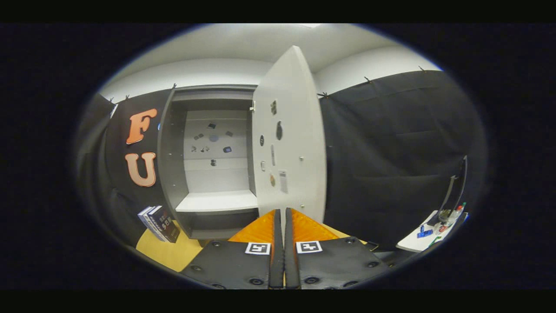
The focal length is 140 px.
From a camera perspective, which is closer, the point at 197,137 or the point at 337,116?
the point at 197,137

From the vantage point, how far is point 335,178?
1.235 m

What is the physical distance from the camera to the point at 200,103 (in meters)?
0.554

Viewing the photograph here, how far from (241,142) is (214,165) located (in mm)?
220

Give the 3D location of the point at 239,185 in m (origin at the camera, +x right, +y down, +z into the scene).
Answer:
(-0.245, 0.157, 0.802)

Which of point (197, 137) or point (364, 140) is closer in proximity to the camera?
point (197, 137)

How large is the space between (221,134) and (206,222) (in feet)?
1.960

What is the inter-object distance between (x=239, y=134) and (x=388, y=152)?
1.069 metres

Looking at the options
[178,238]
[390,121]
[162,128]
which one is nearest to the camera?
[162,128]

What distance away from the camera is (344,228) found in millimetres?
1156

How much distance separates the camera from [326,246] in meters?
0.064

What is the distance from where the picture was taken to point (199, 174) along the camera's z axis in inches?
27.75

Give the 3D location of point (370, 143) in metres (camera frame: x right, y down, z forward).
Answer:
(0.732, -0.173, 0.984)

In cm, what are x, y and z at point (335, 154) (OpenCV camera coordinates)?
(50.4, -8.5, 124.1)

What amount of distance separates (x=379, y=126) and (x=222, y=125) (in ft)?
3.732

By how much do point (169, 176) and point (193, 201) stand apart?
0.647 feet

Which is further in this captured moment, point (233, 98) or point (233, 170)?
point (233, 170)

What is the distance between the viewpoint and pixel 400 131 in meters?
0.757

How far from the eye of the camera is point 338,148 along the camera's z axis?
1223 mm

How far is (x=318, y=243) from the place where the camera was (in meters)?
0.068

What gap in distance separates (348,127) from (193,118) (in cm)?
121.2

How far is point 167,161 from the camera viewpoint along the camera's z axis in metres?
0.439

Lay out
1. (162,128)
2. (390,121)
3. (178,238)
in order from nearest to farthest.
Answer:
(162,128) → (178,238) → (390,121)
